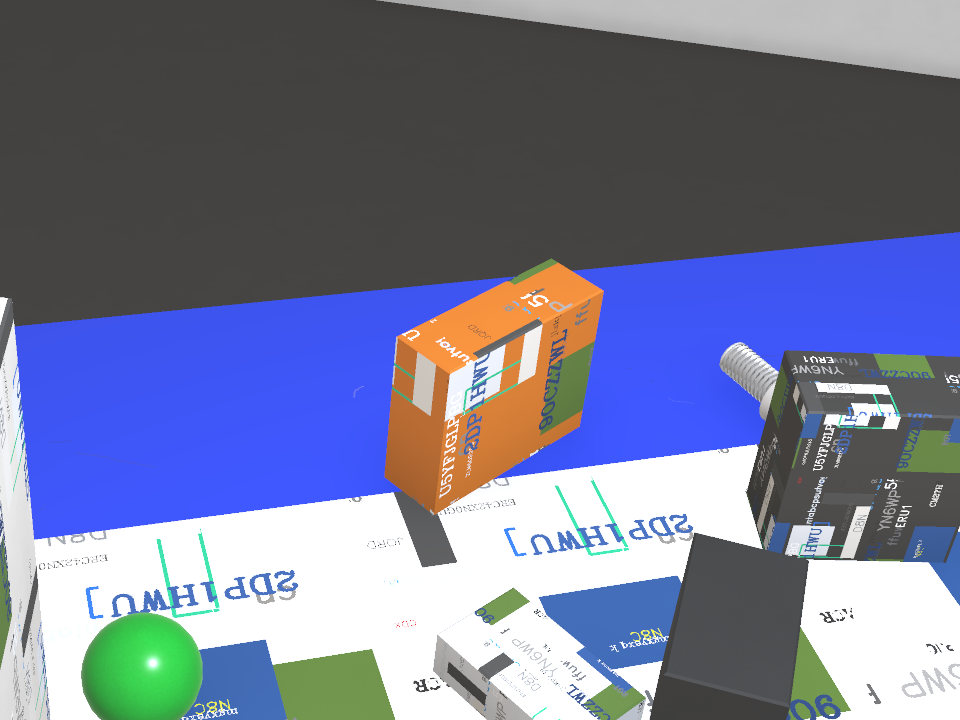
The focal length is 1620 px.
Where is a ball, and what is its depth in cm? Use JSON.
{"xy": [142, 669], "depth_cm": 52.3}
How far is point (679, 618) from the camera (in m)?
0.517
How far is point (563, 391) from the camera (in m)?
0.672
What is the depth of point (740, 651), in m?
0.508
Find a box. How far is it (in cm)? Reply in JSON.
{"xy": [860, 458], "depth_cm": 61.4}
